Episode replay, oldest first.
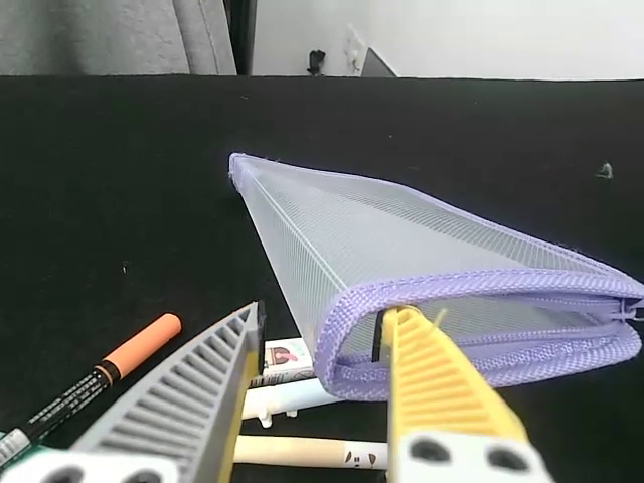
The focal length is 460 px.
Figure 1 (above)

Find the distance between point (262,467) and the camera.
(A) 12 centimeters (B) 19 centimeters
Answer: (B) 19 centimeters
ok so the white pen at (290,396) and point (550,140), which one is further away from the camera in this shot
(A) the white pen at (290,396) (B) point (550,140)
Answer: (B) point (550,140)
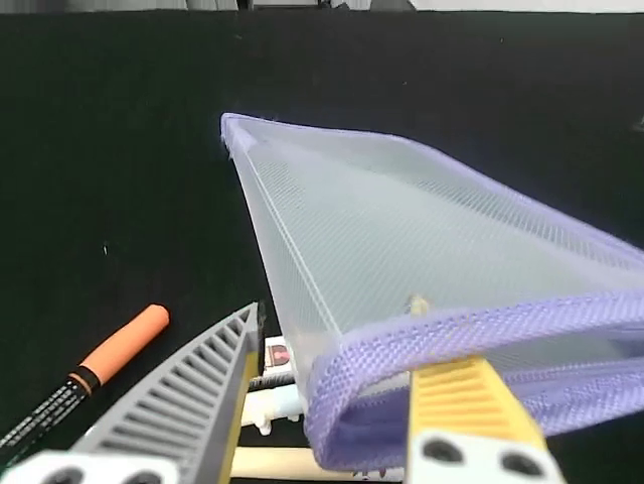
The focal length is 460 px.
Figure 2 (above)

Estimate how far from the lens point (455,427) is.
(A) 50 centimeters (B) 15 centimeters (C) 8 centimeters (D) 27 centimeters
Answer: (C) 8 centimeters
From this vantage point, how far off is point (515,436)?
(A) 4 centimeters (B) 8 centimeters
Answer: (B) 8 centimeters
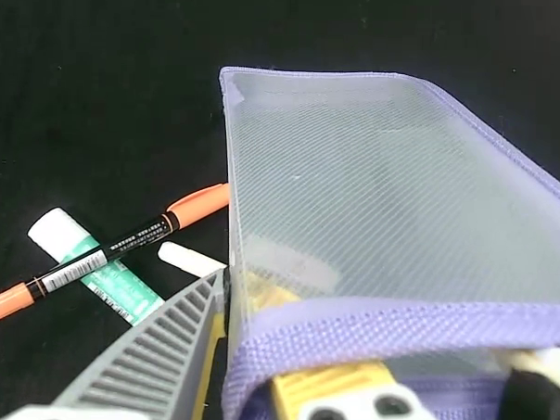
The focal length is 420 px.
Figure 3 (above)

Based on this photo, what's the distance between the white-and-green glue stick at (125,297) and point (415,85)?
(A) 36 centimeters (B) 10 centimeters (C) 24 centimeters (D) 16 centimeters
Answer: (C) 24 centimeters
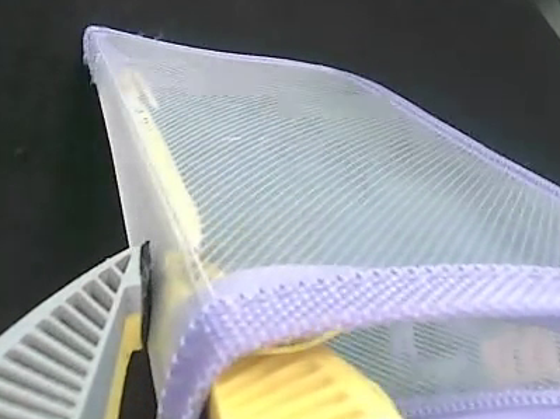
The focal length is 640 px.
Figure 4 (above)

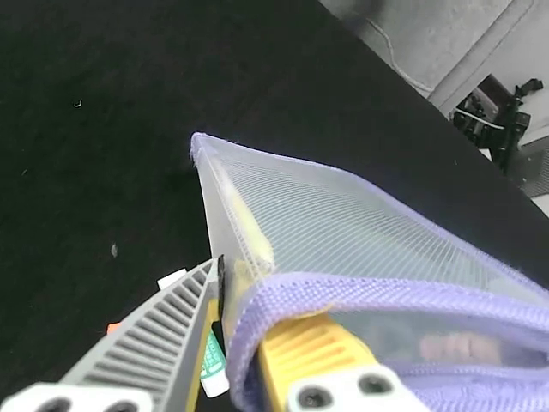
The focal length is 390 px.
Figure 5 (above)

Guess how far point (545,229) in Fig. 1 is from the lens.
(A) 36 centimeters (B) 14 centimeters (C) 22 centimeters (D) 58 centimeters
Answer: (A) 36 centimeters
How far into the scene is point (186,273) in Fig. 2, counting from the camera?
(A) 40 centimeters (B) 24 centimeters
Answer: (B) 24 centimeters
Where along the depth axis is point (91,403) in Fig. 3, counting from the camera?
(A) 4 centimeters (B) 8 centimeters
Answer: (B) 8 centimeters
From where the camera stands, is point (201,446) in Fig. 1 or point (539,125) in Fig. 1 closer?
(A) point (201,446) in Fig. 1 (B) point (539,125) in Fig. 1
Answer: (A) point (201,446) in Fig. 1
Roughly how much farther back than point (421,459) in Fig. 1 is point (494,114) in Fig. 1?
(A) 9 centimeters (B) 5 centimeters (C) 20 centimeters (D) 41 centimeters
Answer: (D) 41 centimeters
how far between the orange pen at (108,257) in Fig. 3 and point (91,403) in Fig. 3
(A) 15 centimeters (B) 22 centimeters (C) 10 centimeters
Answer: (A) 15 centimeters
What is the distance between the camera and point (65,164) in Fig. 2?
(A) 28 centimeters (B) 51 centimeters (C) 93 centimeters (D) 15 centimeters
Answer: (A) 28 centimeters
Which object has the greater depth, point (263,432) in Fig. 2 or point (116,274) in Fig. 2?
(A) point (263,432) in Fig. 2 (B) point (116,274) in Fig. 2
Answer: (B) point (116,274) in Fig. 2
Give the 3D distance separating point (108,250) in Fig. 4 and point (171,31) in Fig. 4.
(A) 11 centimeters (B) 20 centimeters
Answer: (A) 11 centimeters
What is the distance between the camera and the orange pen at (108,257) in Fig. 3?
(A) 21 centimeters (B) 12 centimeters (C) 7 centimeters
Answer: (A) 21 centimeters
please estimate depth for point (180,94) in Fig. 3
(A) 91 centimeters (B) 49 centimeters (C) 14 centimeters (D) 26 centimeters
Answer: (D) 26 centimeters
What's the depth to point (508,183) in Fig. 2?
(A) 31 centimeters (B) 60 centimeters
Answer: (A) 31 centimeters
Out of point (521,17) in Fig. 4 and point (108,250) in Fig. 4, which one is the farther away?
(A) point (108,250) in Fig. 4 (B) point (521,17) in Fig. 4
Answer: (B) point (521,17) in Fig. 4
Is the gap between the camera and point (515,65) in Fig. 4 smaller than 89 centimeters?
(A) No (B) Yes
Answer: (B) Yes
